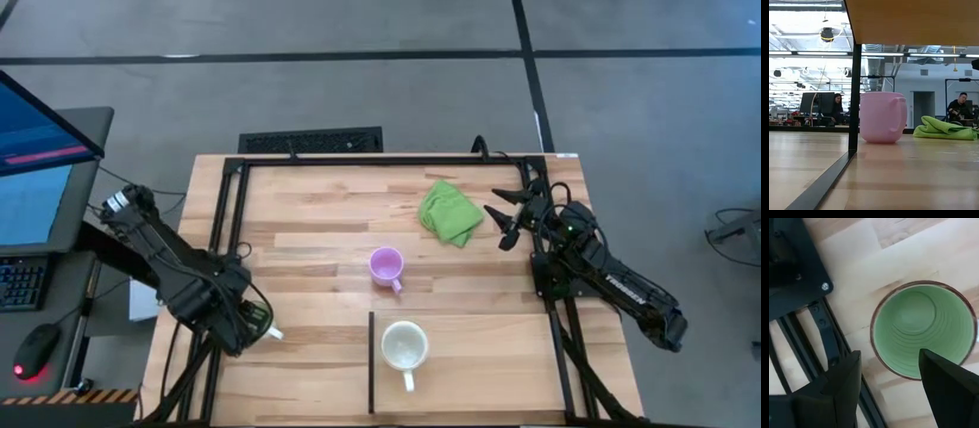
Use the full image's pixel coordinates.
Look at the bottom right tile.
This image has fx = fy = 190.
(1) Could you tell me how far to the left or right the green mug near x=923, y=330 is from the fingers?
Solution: right 60 millimetres
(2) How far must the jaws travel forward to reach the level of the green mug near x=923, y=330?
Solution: about 142 millimetres
